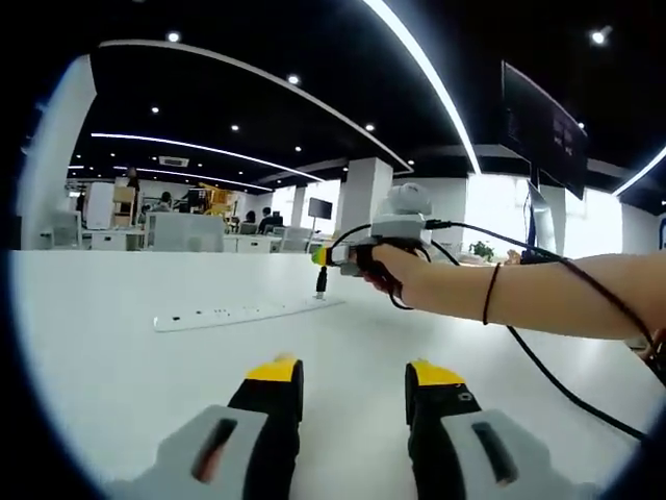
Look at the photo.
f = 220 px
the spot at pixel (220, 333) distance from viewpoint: 7 in
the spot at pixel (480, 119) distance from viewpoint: 88 in
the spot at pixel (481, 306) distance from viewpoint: 7 in
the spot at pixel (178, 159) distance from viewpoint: 157 in
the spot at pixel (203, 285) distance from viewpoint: 13 in
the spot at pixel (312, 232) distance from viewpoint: 109 in
